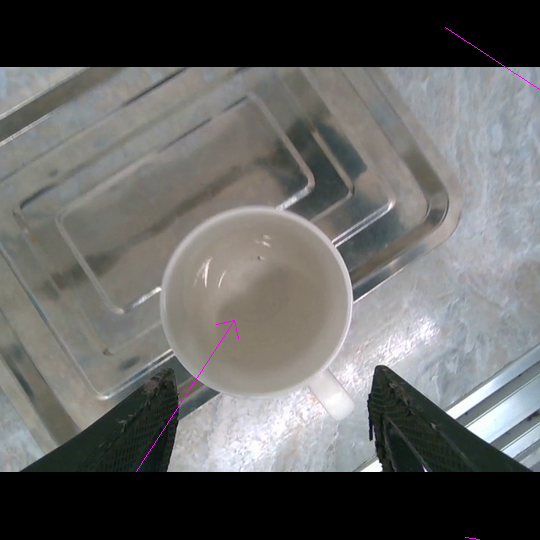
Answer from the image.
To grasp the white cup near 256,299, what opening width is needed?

8.0 centimeters

